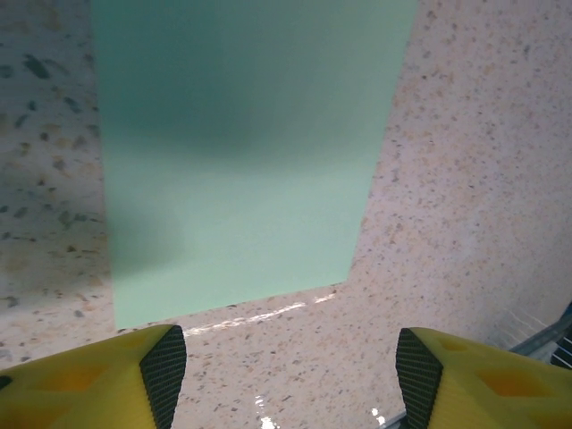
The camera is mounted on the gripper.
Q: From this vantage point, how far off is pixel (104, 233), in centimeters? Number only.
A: 9.6
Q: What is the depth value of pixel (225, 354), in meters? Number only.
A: 0.147
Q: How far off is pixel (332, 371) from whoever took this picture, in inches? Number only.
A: 8.0
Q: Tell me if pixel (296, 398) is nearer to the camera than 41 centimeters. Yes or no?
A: yes
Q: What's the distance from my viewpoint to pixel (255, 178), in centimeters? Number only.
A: 11.4
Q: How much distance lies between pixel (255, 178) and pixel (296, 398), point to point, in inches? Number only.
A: 5.6
